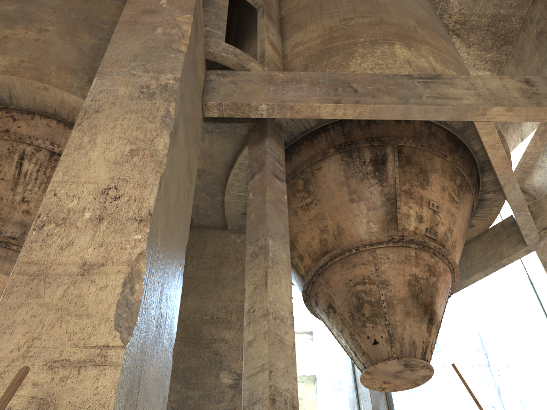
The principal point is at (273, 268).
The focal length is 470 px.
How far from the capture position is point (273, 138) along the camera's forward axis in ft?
18.1

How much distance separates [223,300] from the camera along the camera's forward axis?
21.3ft

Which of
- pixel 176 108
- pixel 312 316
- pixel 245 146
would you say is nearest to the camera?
pixel 176 108

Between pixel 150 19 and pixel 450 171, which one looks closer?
pixel 150 19

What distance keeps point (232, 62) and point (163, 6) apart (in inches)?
43.1

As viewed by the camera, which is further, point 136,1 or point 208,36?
point 208,36

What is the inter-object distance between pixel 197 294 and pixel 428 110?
373cm

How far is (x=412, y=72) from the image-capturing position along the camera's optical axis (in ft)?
18.2

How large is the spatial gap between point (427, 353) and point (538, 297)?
218 inches

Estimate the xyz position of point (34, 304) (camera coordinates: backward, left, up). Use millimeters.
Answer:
(-2177, 1109, -168)

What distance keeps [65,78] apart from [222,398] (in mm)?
4237

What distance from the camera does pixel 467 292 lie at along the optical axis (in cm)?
2574

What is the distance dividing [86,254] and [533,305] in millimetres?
27244

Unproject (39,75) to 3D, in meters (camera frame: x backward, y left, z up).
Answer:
(-5.41, 2.69, 2.22)

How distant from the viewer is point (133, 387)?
220 centimetres

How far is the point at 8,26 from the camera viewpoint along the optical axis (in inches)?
234

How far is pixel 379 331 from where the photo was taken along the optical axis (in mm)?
5187

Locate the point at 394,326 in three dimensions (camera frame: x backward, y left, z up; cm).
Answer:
(-516, -133, -64)

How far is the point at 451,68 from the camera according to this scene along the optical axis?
19.7ft

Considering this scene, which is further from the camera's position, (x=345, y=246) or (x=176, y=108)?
(x=345, y=246)

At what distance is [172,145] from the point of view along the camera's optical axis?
319cm

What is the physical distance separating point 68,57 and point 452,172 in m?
4.97

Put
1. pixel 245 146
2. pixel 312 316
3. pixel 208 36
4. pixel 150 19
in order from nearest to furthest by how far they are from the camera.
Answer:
pixel 150 19, pixel 208 36, pixel 245 146, pixel 312 316
